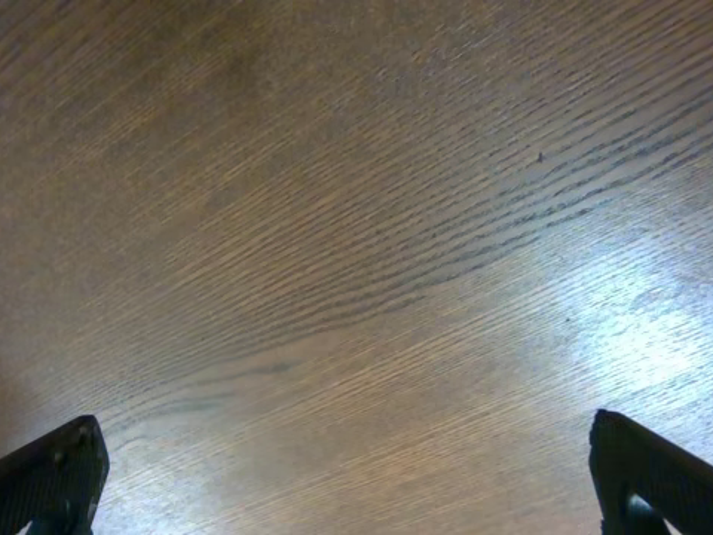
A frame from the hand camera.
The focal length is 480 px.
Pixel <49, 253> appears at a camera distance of 0.228 m.
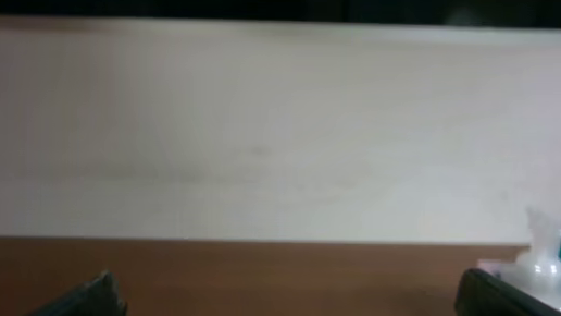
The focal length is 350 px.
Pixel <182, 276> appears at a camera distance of 0.537 m.
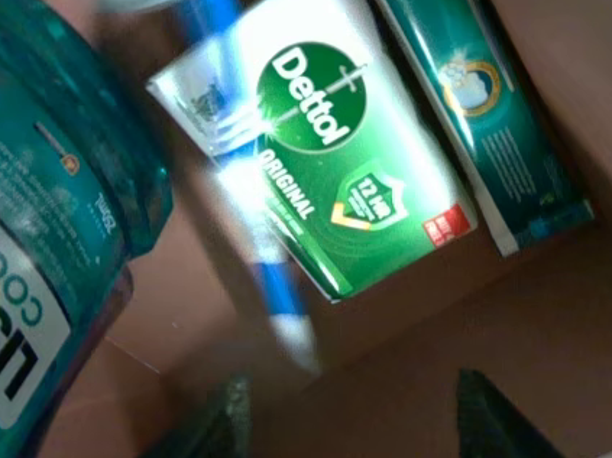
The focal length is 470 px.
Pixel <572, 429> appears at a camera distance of 0.125 m.
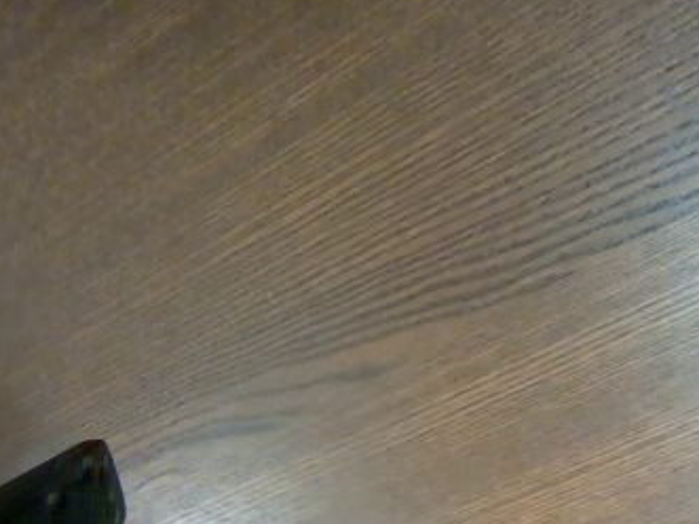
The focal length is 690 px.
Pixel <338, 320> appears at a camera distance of 0.247 m.
